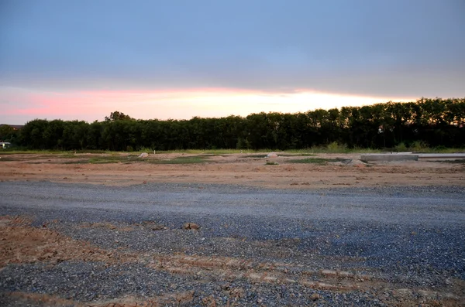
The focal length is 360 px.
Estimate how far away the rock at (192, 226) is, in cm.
659.8
